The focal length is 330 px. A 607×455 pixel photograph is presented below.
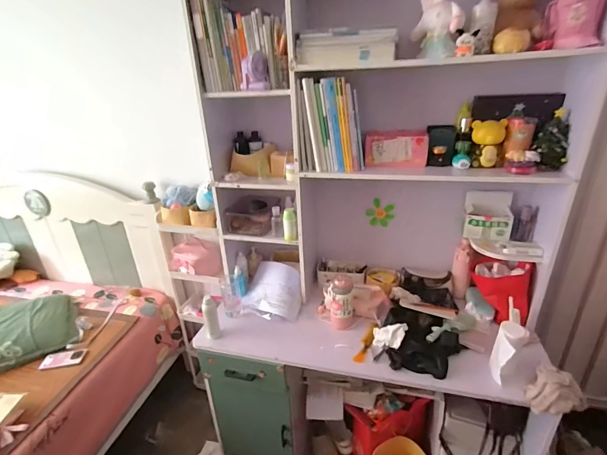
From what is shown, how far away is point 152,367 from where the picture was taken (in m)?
1.543

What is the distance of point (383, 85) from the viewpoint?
100.5 cm

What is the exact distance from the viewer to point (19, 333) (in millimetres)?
1367

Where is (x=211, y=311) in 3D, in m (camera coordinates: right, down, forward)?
(-0.322, 0.295, 1.153)

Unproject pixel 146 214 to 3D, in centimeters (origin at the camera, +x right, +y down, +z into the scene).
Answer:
(-78.1, -6.5, 164.1)

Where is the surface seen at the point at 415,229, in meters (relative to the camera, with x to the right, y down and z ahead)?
(0.443, 0.008, 1.304)

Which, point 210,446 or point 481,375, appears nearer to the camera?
point 481,375

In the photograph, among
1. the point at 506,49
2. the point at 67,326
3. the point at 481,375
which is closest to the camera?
the point at 506,49

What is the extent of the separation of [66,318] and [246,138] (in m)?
1.159

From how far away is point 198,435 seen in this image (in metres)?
1.596

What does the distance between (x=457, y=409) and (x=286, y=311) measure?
0.689 metres

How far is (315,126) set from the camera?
1063 mm

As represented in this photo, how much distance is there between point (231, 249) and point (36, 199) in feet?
3.598

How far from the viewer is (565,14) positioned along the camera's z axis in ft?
2.709

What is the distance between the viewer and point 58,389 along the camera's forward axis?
1.207 metres

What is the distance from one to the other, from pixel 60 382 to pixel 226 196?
0.937m

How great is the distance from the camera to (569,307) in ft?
4.058

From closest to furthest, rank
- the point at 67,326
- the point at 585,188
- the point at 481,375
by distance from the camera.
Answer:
the point at 481,375, the point at 585,188, the point at 67,326

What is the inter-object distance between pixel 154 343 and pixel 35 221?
2.927 ft

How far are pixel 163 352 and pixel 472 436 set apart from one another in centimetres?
134.4

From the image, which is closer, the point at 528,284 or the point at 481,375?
the point at 481,375

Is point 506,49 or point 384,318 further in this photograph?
point 384,318

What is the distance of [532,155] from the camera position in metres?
0.944
